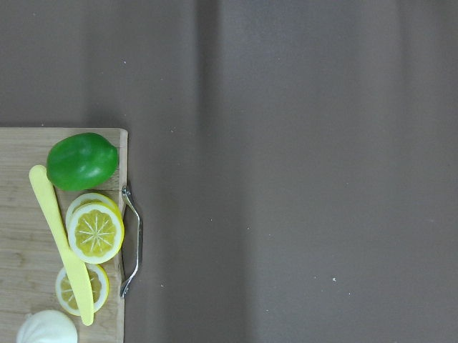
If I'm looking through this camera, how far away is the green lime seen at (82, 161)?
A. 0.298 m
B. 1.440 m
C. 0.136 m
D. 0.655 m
A.

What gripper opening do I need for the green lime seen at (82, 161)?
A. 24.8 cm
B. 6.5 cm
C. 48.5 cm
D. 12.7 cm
B.

